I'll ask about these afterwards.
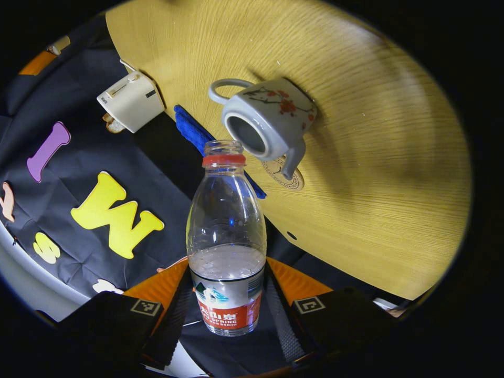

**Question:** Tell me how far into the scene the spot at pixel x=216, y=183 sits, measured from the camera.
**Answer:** Roughly 9.5 cm.

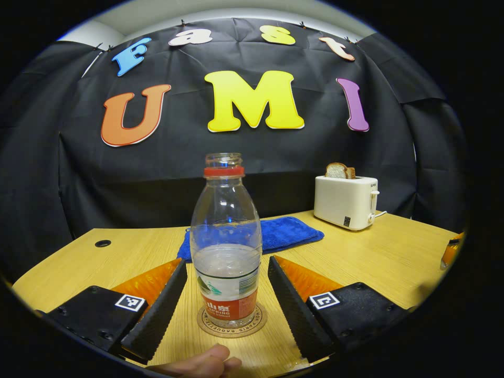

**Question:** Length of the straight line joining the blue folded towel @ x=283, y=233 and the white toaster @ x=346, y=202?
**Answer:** Roughly 20.2 cm.

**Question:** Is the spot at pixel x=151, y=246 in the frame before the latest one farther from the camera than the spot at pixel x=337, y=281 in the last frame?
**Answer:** Yes.

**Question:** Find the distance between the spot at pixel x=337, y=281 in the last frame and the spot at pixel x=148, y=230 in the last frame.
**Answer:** Roughly 52.8 cm.

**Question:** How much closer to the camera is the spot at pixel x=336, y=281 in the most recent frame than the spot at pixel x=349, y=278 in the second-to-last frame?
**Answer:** 40.7 cm.

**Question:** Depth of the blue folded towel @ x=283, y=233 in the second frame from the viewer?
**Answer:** Roughly 37.7 cm.

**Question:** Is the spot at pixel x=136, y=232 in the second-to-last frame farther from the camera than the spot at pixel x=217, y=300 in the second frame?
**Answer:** Yes.

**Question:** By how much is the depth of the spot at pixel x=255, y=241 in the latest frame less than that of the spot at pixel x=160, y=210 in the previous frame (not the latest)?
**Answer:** 44.8 cm.

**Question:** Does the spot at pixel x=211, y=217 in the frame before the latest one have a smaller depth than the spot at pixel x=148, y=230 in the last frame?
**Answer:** Yes.

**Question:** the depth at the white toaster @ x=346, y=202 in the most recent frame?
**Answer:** Roughly 40.2 cm.

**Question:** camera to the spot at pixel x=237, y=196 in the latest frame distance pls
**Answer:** Roughly 10.5 cm.

